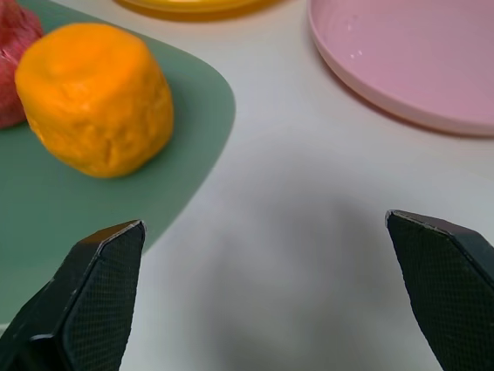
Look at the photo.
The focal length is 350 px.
Q1. To pick up the orange fruit, how wide is it across? Tell me briefly.
A1. It measures about 64 mm.

Q2. the depth at the orange fruit? Tell me briefly.
A2. Close to 135 mm.

